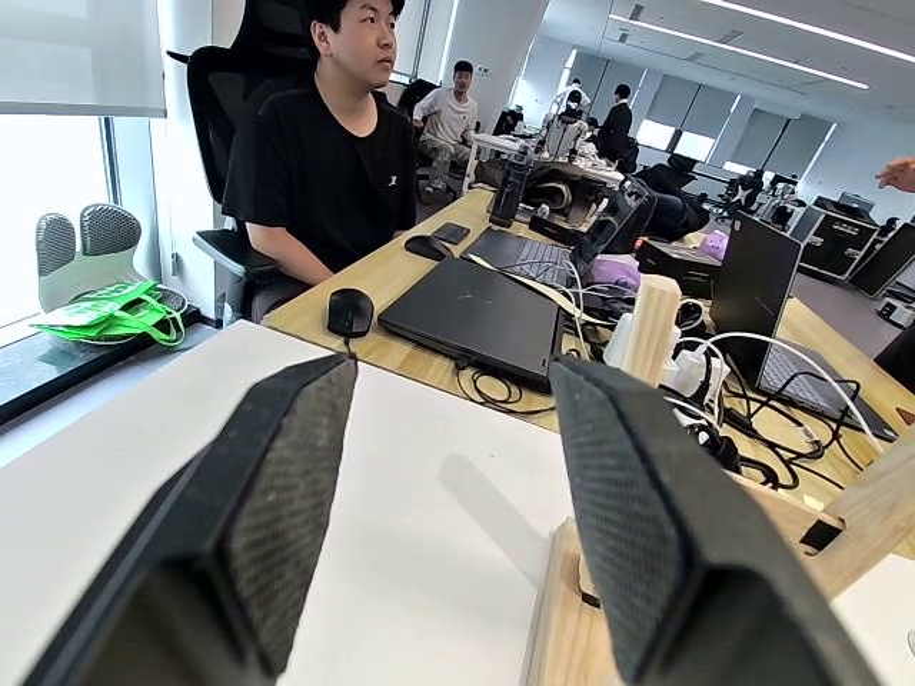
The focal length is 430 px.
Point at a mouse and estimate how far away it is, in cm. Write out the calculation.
Location: (350, 307)
Edge pixels: (328, 313), (373, 313)
Apparent size = 373 - 328 = 45 px
Actual size ≈ 5.8 cm
Distance = focal length × actual size / apparent size = 430 × 5.8 / 45 = 55.4 cm
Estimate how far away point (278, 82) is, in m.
0.919
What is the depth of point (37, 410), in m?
1.237
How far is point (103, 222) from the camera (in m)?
1.375
